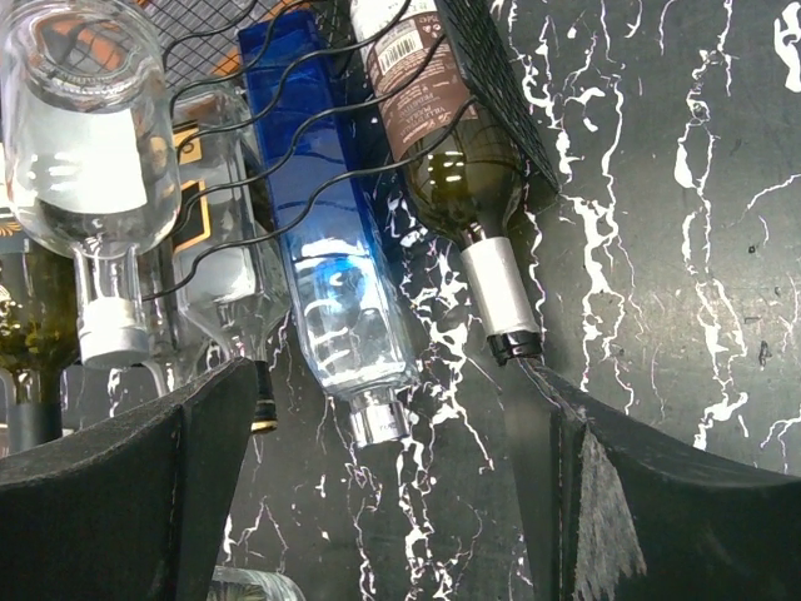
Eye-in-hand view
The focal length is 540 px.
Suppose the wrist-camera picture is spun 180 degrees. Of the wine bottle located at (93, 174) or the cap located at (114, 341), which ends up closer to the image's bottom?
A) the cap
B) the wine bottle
B) the wine bottle
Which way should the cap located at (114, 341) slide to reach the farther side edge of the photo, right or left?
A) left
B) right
B) right
